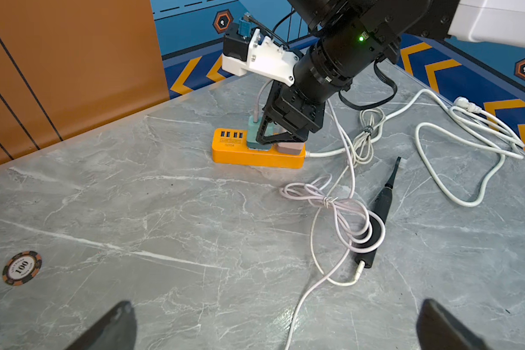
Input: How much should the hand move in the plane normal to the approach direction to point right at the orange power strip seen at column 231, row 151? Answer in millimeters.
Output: Left 77 millimeters, then down 128 millimeters.
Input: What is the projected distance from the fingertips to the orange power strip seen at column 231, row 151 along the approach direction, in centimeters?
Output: 36.4 centimeters.
